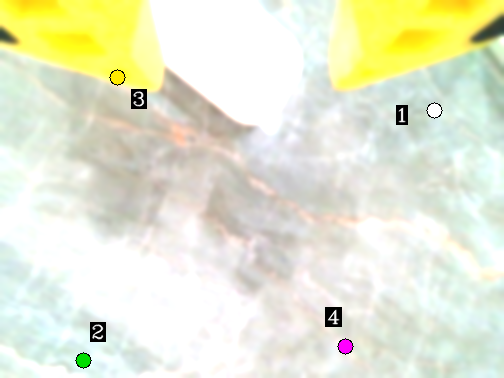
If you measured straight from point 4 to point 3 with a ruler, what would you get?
~15 centimeters

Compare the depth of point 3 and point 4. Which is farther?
Point 4

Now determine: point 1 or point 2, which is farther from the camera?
Point 1

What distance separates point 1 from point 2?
~22 centimeters

